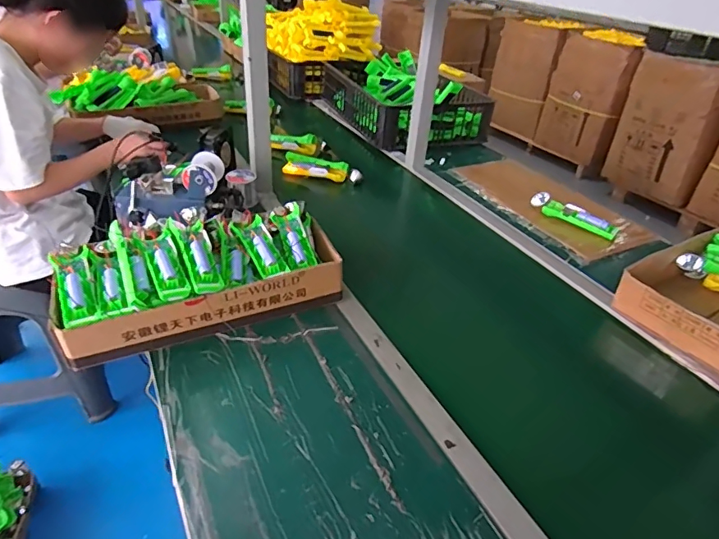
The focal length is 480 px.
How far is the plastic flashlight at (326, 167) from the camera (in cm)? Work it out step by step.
Edge pixels: (284, 164), (362, 178)
Real span ≈ 20.7 cm
Span in the image = sqrt((362 - 284)^2 + (178 - 164)^2) = 79 px
Distance from the camera = focal length * real span / span in the image = 480 * 20.7 / 79 = 125.8 cm
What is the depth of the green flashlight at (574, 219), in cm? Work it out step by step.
Edge pixels: (531, 197), (617, 236)
Real span ≈ 21.8 cm
Span in the image = sqrt((617 - 531)^2 + (236 - 197)^2) = 94 px
Distance from the camera = focal length * real span / span in the image = 480 * 21.8 / 94 = 111.3 cm
